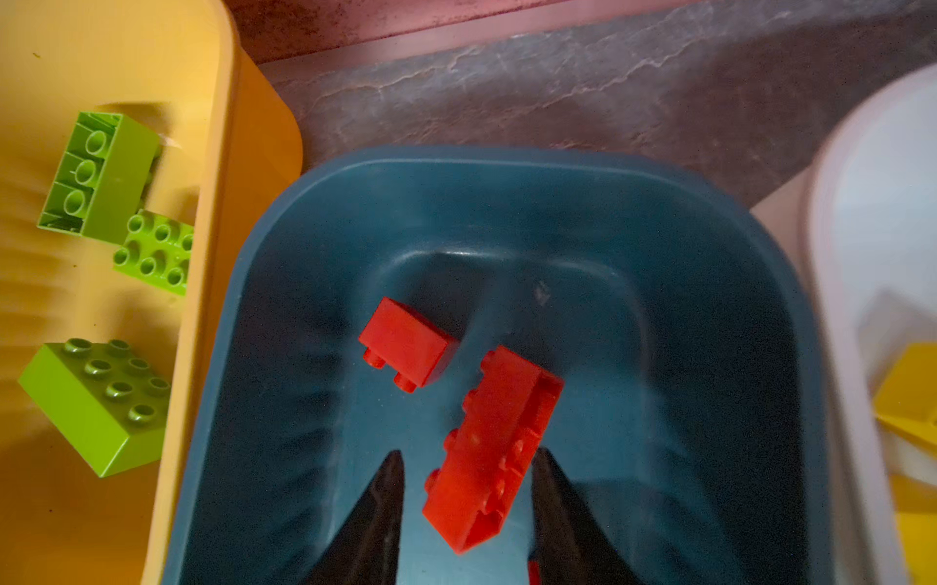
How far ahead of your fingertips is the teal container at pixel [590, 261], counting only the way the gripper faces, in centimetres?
7.2 cm along the approach axis.
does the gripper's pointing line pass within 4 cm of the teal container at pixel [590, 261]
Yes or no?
no
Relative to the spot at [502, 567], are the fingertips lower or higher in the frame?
In the frame, the fingertips appear higher than the spot at [502, 567].
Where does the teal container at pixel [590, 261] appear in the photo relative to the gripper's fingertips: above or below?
In the photo, the teal container at pixel [590, 261] is above the gripper's fingertips.
